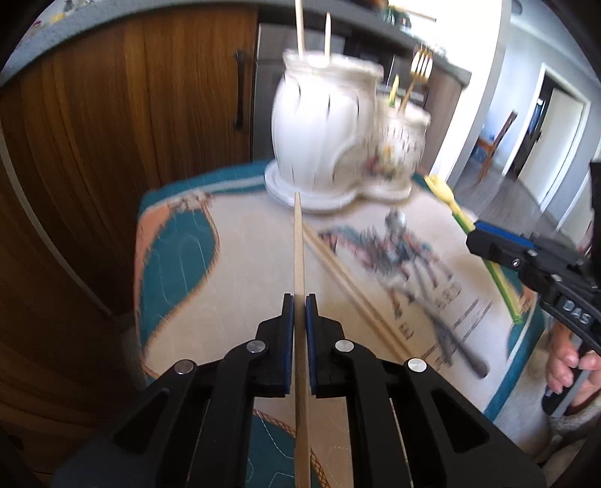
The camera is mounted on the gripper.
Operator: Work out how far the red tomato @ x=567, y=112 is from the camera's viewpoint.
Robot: no red tomato visible
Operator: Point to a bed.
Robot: bed not visible
